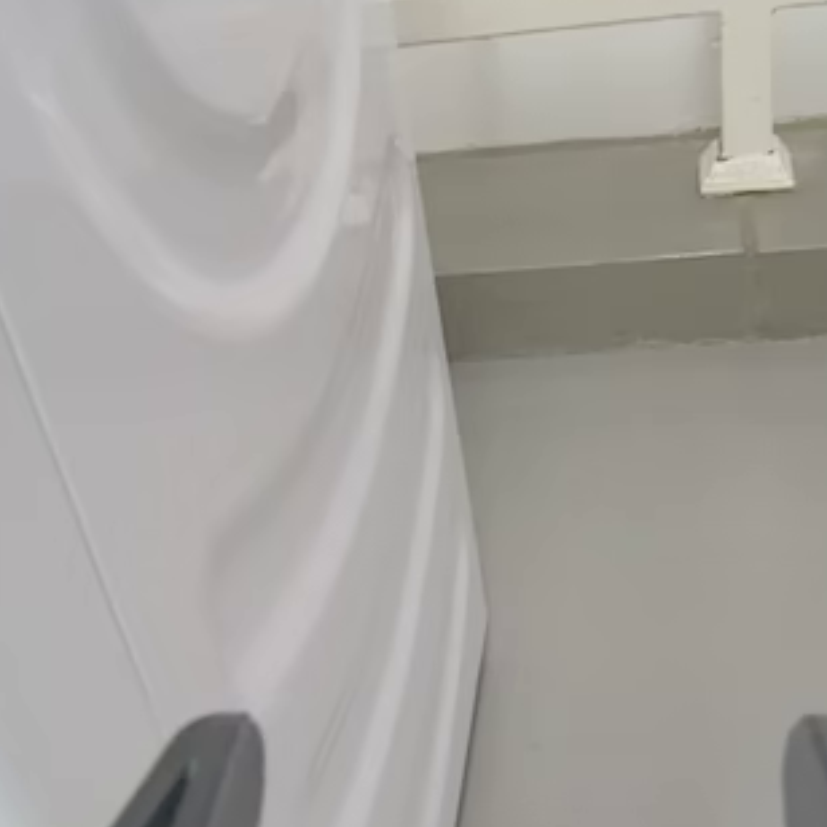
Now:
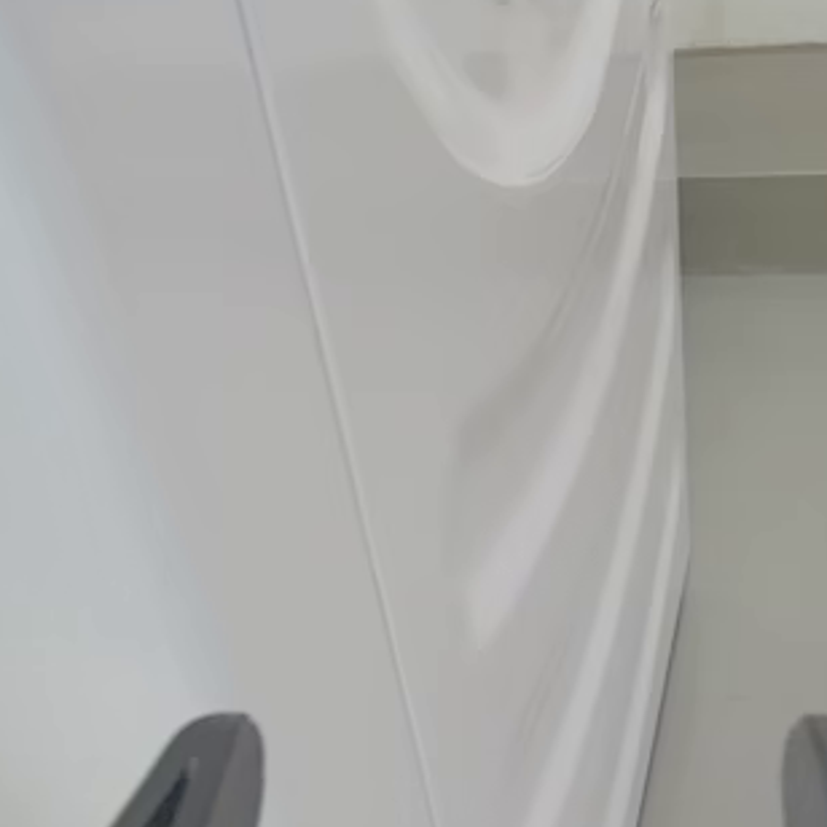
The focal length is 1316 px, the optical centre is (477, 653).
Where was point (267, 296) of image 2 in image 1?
[16, 464]
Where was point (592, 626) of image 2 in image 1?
[377, 693]
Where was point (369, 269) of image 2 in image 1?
[109, 427]
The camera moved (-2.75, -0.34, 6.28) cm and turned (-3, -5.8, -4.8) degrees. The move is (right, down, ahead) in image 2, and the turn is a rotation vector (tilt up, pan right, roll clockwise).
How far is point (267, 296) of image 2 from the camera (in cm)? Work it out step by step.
In image 1: (16, 464)
Lens distortion: small
Without the rotation = (16, 464) rotated by (3, 5.8, 4.8) degrees = (177, 368)
Parallax in x = 177 - 267 = -90 px
Pixels from centre = 177 - 477 = -300 px
Depth = (focal length * move right - pixels from centre * move ahead) / parallax = (1316 * (-2.75) - (-300) * 6.28) / (-90) = (-3619 - (-1884)) / (-90) = -1735 / (-90) = 19.3 cm
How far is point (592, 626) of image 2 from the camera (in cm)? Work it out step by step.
In image 1: (377, 693)
Lens distortion: small
Without the rotation = (377, 693) rotated by (3, 5.8, 4.8) degrees = (510, 621)
Parallax in x = 510 - 592 = -82 px
Pixels from centre = 510 - 477 = 33 px
Depth = (focal length * move right - pixels from centre * move ahead) / parallax = (1316 * (-2.75) - 33 * 6.28) / (-82) = (-3619 - 207.24) / (-82) = -3826.24 / (-82) = 46.7 cm
